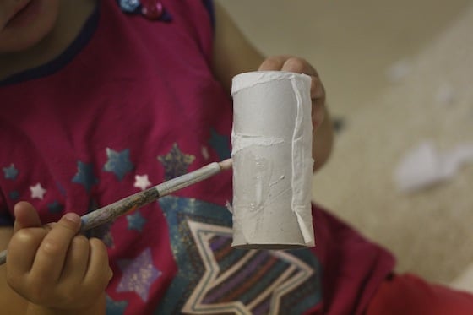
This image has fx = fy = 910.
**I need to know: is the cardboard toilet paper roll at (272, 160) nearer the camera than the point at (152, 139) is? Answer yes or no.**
yes

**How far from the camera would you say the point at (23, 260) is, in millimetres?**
That's 491 mm.

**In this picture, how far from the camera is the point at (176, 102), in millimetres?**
The depth is 635 mm.

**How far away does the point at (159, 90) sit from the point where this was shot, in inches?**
Somewhere near 25.0 in.

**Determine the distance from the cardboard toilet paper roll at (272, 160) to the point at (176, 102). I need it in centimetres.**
Straight line: 14.1 cm.

